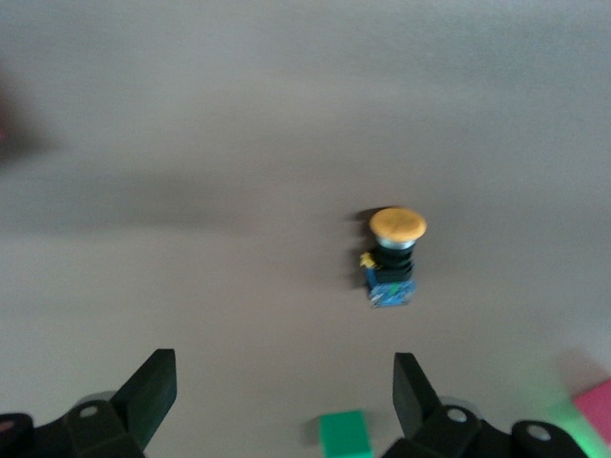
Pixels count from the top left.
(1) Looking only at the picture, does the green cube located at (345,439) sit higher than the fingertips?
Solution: no
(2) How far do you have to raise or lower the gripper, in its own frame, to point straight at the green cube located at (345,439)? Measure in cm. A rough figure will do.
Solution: down: 18
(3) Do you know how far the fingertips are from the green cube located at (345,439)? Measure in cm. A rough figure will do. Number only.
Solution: 29
